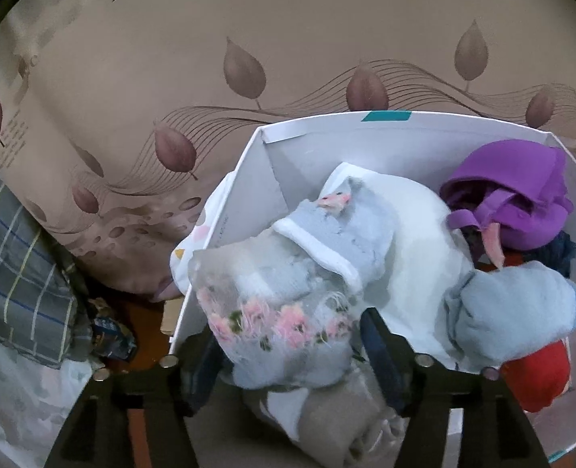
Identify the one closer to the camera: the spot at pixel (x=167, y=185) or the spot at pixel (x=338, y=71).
spot at pixel (x=338, y=71)
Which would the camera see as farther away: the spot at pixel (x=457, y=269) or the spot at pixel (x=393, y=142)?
spot at pixel (x=393, y=142)
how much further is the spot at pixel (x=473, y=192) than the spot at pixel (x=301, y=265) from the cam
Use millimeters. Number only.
47
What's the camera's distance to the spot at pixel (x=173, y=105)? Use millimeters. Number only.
288
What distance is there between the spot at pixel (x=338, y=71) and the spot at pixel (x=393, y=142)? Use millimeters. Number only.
145
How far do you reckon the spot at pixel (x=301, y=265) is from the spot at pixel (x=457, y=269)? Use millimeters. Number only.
100
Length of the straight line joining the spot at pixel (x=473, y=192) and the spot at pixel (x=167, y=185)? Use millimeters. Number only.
420
